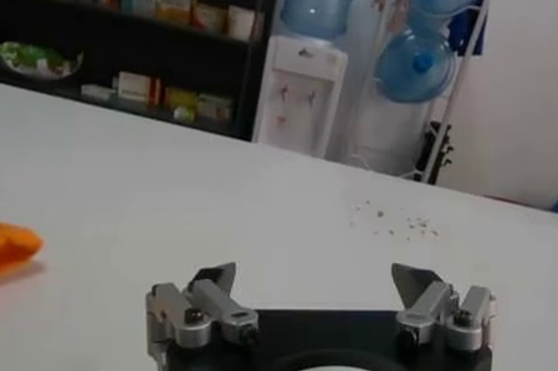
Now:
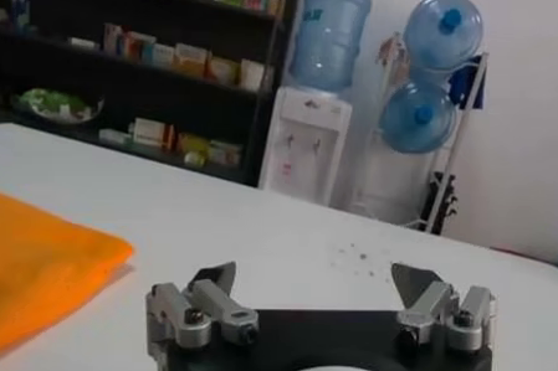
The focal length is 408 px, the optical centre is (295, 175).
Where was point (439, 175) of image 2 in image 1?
[436, 125]
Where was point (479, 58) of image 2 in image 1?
[480, 1]
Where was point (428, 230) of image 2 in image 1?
[424, 180]
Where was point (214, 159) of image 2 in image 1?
[204, 113]
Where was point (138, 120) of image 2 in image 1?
[122, 75]
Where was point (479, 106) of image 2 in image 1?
[478, 52]
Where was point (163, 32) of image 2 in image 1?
out of view
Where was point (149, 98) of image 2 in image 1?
[132, 50]
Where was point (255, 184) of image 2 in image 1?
[249, 138]
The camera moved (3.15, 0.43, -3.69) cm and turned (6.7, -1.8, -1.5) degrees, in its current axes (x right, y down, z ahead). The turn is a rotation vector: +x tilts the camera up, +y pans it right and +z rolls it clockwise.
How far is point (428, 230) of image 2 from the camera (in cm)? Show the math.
Same point in image 1: (424, 180)
Lens distortion: small
Without the rotation = (424, 180) rotated by (-6.7, 1.8, 1.5) degrees = (439, 232)
Parallax in x = 439 − 428 = 11 px
Pixels from centre = 439 − 295 = 144 px
Depth = (focal length × move right − pixels from centre × move ahead) / parallax = (408 × 3.15 − 144 × (-3.69)) / 11 = (1285.2 − (-531.36)) / 11 = 1816.56 / 11 = 165.1 cm
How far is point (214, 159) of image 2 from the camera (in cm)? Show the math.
Same point in image 1: (204, 113)
Lens distortion: small
Without the rotation = (204, 113) rotated by (-6.7, 1.8, 1.5) degrees = (219, 159)
Parallax in x = 219 − 214 = 5 px, too small to triangulate
Depth ≈ 193.1 cm
